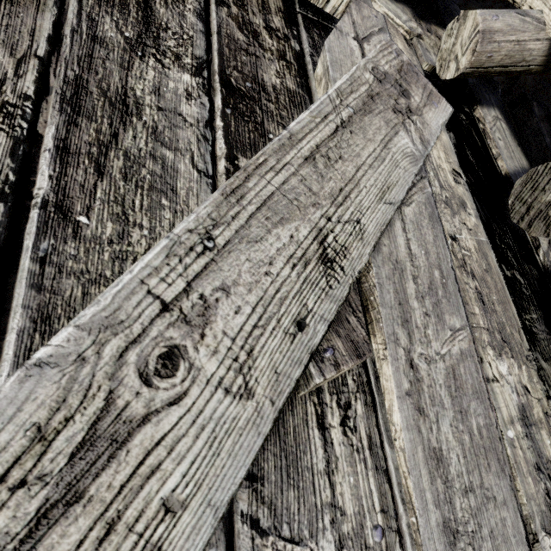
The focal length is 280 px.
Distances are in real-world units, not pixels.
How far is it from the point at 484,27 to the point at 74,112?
2.24 meters

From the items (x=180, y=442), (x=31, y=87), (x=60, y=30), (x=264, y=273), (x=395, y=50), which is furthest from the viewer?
(x=395, y=50)

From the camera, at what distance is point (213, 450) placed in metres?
0.67

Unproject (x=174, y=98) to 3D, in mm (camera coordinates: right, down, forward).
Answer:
(-434, -759, 1182)

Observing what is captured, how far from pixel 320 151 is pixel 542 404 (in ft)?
5.79

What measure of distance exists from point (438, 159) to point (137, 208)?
1.92 m

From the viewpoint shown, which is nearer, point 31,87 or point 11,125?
point 11,125

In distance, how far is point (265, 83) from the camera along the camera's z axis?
1.46 m

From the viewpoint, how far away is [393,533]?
3.07 ft

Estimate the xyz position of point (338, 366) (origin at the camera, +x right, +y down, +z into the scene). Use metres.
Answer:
(0.21, 0.30, 0.90)

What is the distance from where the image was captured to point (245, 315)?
0.80 meters

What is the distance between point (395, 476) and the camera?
3.31 ft

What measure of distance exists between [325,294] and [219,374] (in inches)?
16.6

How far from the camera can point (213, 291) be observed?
0.78 metres

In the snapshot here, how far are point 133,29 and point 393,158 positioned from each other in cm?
129

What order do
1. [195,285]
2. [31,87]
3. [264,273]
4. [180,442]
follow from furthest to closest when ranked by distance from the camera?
[31,87]
[264,273]
[195,285]
[180,442]

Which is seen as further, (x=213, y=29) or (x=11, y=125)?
(x=213, y=29)

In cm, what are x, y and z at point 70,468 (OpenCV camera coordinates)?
(-42, 40, 57)

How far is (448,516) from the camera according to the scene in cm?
101

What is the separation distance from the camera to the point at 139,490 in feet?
1.96

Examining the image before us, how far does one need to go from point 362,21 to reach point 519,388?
7.70 feet

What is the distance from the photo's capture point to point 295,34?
1.74 metres
